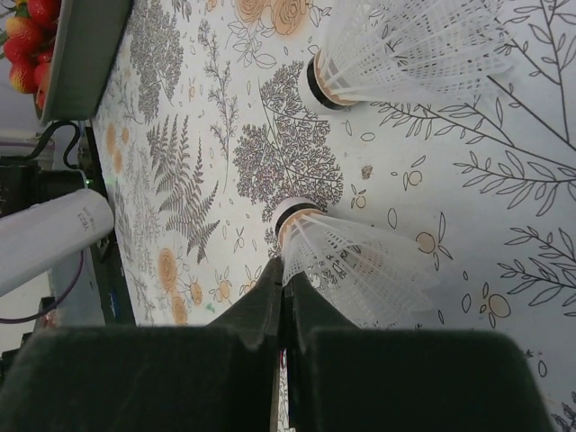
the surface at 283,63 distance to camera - 200 mm
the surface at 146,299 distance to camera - 370 mm
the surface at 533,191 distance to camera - 114 mm
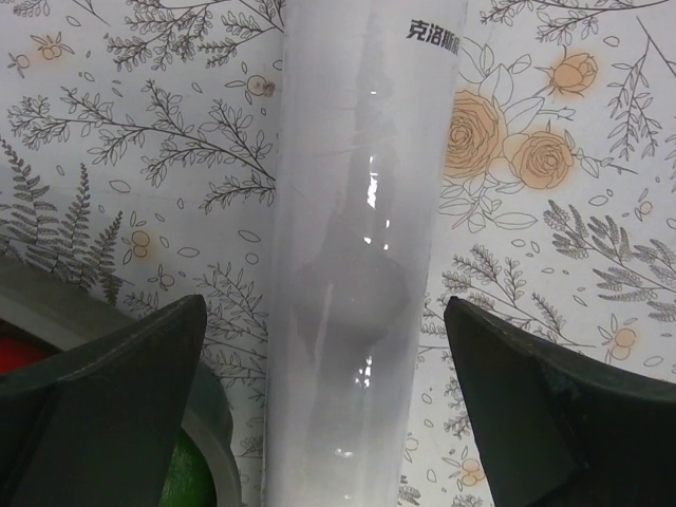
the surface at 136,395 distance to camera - 98 mm
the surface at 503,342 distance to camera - 103 mm
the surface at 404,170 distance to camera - 139 mm
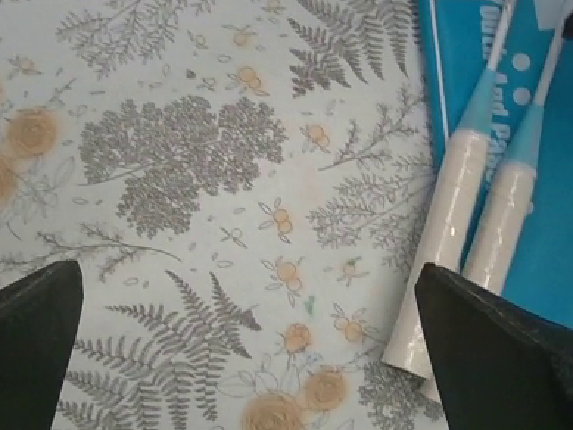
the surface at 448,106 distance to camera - 395 mm
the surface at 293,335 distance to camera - 381 mm
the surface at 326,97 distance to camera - 392 mm
